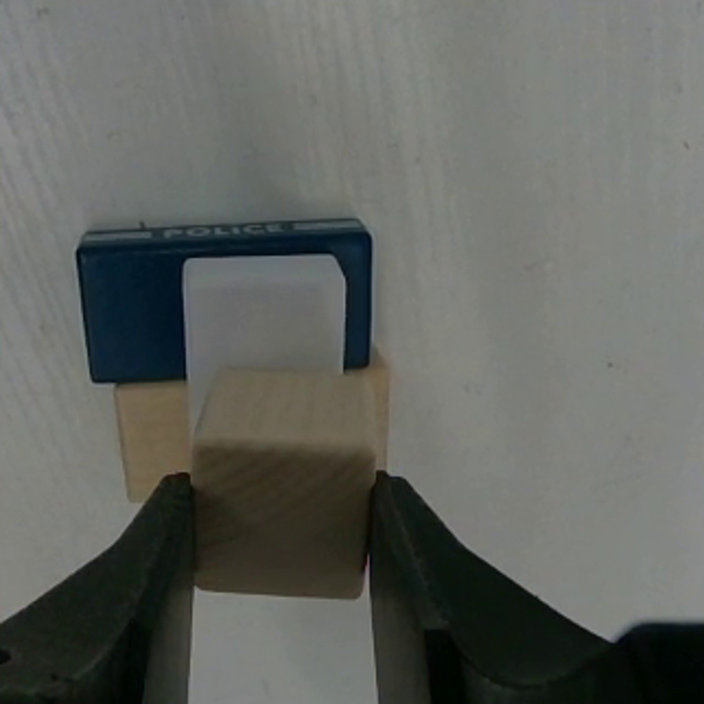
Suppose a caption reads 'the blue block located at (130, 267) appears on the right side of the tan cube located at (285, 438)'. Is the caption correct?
No
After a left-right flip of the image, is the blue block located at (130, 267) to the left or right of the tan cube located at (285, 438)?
Right
